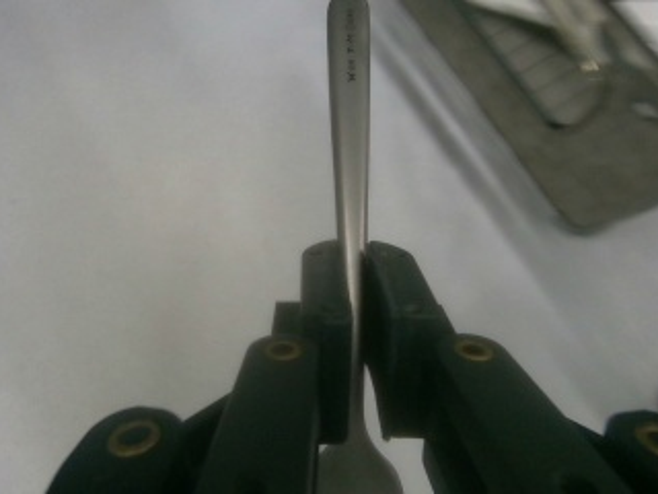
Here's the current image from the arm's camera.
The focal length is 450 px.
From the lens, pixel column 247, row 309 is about 173 mm away.
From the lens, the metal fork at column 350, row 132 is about 113 mm away.
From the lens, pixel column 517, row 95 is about 158 mm away.
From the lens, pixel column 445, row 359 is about 67 mm away.
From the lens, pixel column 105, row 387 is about 168 mm away.
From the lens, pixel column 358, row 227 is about 106 mm away.
